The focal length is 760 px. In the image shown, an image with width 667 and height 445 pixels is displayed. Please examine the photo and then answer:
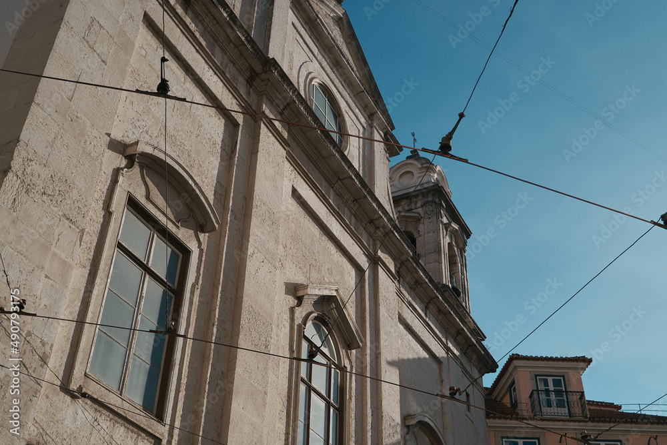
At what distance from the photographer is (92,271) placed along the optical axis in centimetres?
713

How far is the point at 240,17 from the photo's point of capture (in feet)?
39.7

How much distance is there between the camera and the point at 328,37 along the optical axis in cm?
1470

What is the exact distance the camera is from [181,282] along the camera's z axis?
28.1 ft

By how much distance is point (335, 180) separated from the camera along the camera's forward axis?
42.5 feet

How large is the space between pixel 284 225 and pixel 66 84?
14.8 feet

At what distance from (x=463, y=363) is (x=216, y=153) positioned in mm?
10033

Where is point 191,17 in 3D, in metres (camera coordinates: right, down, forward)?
(-1.89, -2.73, 10.09)

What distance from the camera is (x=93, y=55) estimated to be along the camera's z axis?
7.62 m

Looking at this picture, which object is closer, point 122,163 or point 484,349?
point 122,163

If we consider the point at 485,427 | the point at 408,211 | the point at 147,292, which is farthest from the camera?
the point at 408,211

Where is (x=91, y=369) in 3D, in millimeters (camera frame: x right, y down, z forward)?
(-2212, 1339, 6922)

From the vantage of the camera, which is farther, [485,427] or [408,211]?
[408,211]

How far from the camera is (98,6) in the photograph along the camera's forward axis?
314 inches

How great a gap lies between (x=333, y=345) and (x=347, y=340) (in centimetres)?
29

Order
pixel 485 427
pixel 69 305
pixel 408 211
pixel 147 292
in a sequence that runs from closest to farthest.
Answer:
pixel 69 305, pixel 147 292, pixel 485 427, pixel 408 211

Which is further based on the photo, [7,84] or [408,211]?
[408,211]

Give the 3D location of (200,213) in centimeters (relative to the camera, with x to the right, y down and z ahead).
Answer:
(-158, -10, 903)

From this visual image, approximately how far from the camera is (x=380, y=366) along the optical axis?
12531 millimetres

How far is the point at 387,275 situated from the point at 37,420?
8.76 m

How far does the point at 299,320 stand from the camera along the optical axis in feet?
35.2

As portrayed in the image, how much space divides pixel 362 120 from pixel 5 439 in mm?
11536

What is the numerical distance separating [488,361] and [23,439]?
14.7m
